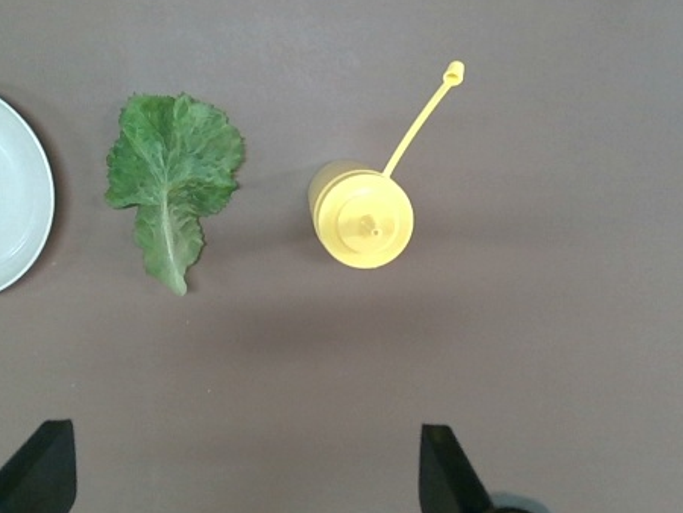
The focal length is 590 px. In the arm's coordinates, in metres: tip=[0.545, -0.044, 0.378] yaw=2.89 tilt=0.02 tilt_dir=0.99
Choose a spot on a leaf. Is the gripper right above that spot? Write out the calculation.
Leaf: pixel (175, 158)
Where the gripper would land: (278, 236)
Offset right in the picture: about -0.089 m
Offset up in the picture: about 0.073 m
Picture right, in the arm's axes = (cos(yaw), sin(yaw)) = (cos(2.89), sin(2.89)) = (-0.969, 0.249)
Picture up, in the arm's axes = (-sin(yaw), cos(yaw)) = (-0.249, -0.969)
Move = offset right * picture right + offset up * picture up = -0.089 * (-0.969, 0.249) + 0.073 * (-0.249, -0.969) = (0.068, -0.093) m
Target = tip + move = (0.545, -0.044) + (0.068, -0.093) = (0.613, -0.137) m
Distance to move = sqrt(0.068^2 + (-0.093)^2) = 0.115 m
Lined up (within 0.02 m)? 0.115 >= 0.02, so no
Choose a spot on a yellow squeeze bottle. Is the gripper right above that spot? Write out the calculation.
Yellow squeeze bottle: pixel (360, 208)
Where the gripper would land: (278, 236)
Offset right in the picture: about 0.055 m
Offset up in the picture: about 0.042 m
Picture right, in the arm's axes = (cos(yaw), sin(yaw)) = (cos(2.89), sin(2.89)) = (-0.969, 0.249)
Picture up, in the arm's axes = (-sin(yaw), cos(yaw)) = (-0.249, -0.969)
Move = offset right * picture right + offset up * picture up = 0.055 * (-0.969, 0.249) + 0.042 * (-0.249, -0.969) = (-0.064, -0.027) m
Target = tip + move = (0.545, -0.044) + (-0.064, -0.027) = (0.481, -0.071) m
Distance to move = sqrt((-0.064)^2 + (-0.027)^2) = 0.069 m
Lined up (within 0.02 m)? 0.069 >= 0.02, so no
